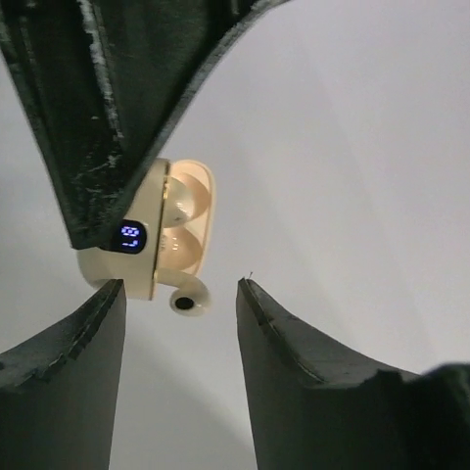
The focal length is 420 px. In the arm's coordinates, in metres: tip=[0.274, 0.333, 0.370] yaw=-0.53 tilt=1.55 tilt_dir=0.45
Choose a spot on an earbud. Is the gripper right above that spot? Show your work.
Earbud: at (192, 296)
Spot straight below the gripper: (164, 285)
Offset right in the picture ~ 0.005 m
Offset up in the picture ~ -0.004 m
Picture right, in the arm's axes = (cos(yaw), sin(yaw)) = (cos(-0.53), sin(-0.53)) = (0.863, -0.506)
Picture up, in the arm's axes = (-sin(yaw), cos(yaw)) = (0.506, 0.863)
Move = offset right * picture right + offset up * picture up = 0.005 * (0.863, -0.506) + (-0.004) * (0.506, 0.863) = (0.002, -0.006) m
Goal = tip + move = (0.274, 0.333) + (0.002, -0.006) = (0.276, 0.327) m
Distance to move = sqrt(0.002**2 + (-0.006)**2) = 0.006 m
Lined up (within 0.02 m)? 0.006 < 0.02, so yes
